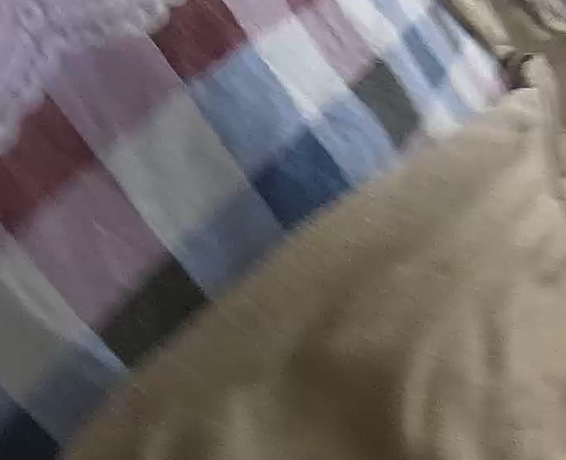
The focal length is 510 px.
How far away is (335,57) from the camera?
142 mm

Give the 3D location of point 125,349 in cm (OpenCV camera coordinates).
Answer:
(-3.3, 2.5, 10.1)

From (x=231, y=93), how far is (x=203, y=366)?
0.063 meters

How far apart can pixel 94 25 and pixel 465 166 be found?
112mm

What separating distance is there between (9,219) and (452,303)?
0.116 metres

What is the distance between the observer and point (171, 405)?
0.103 meters

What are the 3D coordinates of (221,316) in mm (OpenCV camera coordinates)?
(-13, 18, 105)

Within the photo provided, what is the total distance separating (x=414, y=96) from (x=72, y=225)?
0.118m

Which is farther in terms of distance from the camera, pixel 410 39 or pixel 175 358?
pixel 410 39

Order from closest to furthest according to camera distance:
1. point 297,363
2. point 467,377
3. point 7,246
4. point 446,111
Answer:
point 7,246, point 297,363, point 467,377, point 446,111

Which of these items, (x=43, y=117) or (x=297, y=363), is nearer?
(x=43, y=117)

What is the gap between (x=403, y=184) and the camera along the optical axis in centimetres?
13.2

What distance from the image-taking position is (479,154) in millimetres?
160

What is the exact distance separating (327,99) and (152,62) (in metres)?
0.049

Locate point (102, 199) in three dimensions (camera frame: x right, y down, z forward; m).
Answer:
(-0.036, -0.007, 0.100)

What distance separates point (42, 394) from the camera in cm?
9.2

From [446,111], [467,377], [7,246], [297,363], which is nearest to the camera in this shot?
[7,246]

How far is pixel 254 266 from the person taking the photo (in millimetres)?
116

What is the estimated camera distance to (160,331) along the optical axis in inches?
4.15

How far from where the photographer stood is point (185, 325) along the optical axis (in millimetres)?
108

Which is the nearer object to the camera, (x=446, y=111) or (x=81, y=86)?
(x=81, y=86)

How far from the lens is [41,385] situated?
0.301 ft

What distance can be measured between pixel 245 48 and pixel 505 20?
1.173ft
